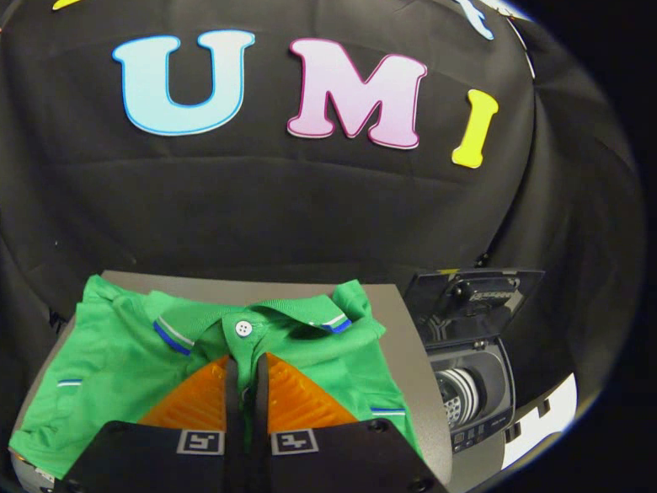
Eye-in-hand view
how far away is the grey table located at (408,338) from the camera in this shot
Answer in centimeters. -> 25.2 centimeters
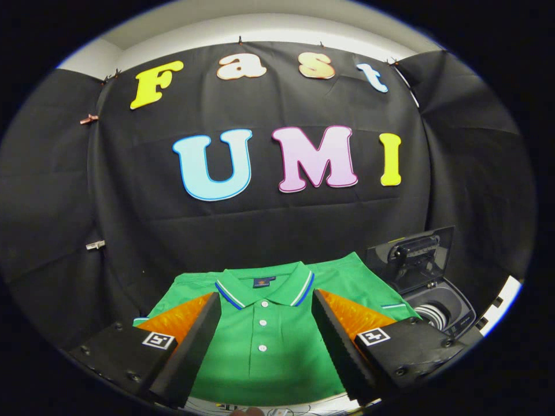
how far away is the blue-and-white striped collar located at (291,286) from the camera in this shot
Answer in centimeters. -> 26.0 centimeters
